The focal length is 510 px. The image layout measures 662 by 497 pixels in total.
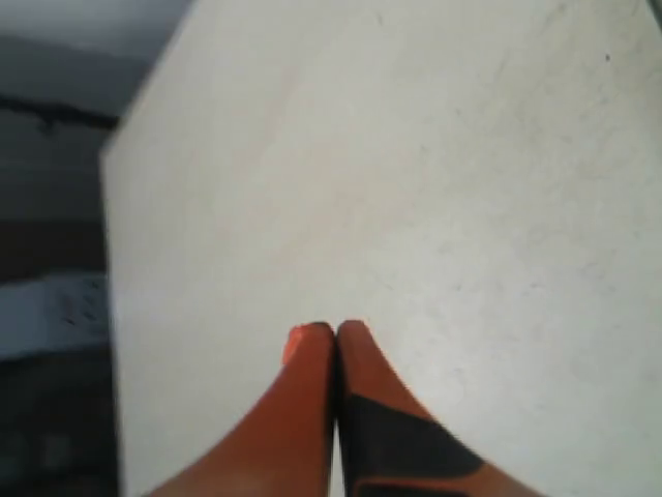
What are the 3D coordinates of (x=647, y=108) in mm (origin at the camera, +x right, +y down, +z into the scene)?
(124, -46, 202)

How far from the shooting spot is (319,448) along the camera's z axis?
0.068 metres

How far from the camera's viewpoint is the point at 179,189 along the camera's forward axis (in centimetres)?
51.4

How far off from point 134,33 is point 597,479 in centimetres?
65.7

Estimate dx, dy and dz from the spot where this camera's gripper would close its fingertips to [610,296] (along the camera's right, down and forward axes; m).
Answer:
(0.111, -0.003, 0.087)

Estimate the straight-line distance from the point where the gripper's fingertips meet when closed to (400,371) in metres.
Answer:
0.173

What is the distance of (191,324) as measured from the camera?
0.466 metres

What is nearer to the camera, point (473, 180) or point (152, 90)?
point (473, 180)

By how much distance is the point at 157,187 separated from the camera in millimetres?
555

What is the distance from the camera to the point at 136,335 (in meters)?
0.561

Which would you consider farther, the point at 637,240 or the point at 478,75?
the point at 478,75

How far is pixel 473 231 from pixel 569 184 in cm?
5.1

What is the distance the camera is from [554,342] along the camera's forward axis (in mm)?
222

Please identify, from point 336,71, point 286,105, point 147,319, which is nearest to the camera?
point 336,71

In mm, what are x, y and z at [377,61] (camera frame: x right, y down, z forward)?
(29, -102, 318)

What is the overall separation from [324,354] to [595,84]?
18.5 cm

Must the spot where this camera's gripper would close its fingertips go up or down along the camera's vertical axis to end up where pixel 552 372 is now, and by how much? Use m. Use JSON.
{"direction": "down", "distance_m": 0.032}

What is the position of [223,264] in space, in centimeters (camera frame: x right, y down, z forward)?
(-9.0, 3.4, 43.4)

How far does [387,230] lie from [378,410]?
222mm

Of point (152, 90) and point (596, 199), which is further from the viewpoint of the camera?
point (152, 90)

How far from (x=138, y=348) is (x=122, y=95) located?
369 mm

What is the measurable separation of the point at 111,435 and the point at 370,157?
1.889ft

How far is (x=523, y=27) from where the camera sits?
0.245 m

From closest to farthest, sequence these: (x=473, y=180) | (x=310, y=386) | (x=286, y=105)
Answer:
(x=310, y=386) < (x=473, y=180) < (x=286, y=105)

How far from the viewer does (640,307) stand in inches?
7.81

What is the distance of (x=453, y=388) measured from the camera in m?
0.257

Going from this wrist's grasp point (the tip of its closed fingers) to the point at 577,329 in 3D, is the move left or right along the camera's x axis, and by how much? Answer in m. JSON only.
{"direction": "right", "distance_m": 0.102}
